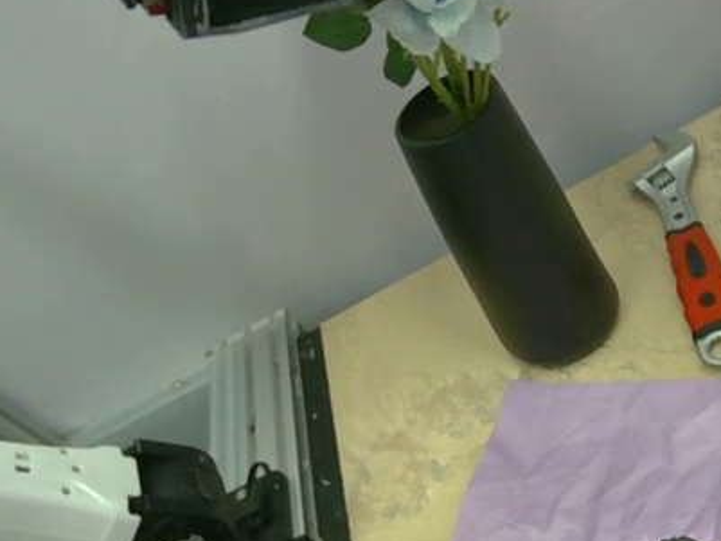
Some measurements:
1. Measuring x from the photo's centre, increasing to the left, is the vase's horizontal error positive or negative?
A. positive
B. negative
B. negative
2. To get the vase centred in the shot as soon as possible, should the camera turn left or right?
A. right
B. left
A. right
